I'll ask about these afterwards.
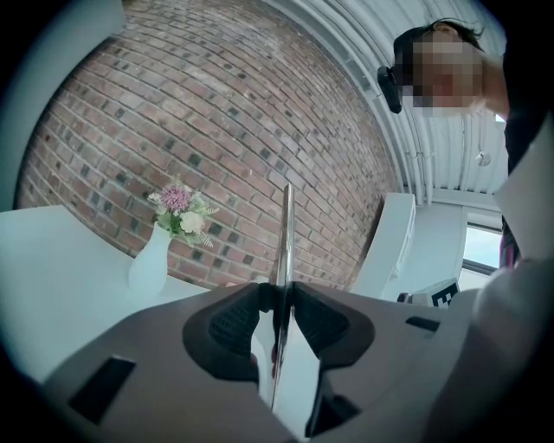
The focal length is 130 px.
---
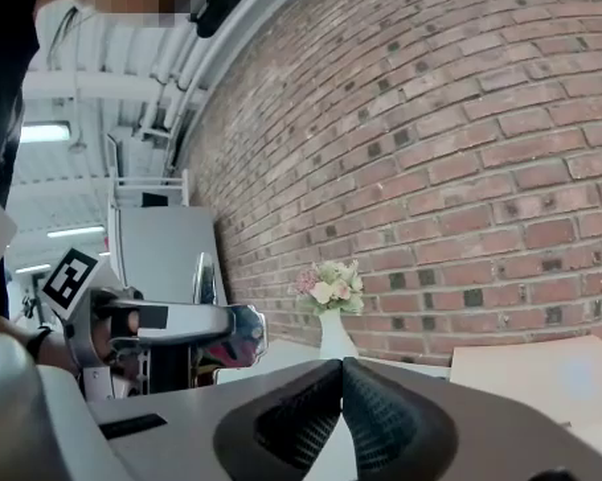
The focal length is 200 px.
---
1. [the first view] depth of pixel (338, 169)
Roughly 0.737 metres.
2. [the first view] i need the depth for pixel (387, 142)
Roughly 1.169 metres.
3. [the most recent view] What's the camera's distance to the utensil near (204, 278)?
Roughly 0.212 metres.
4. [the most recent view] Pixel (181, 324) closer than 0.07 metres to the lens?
No.
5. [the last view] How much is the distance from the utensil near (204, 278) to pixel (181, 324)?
Roughly 0.067 metres.
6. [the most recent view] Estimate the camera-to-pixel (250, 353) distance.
Roughly 0.174 metres.
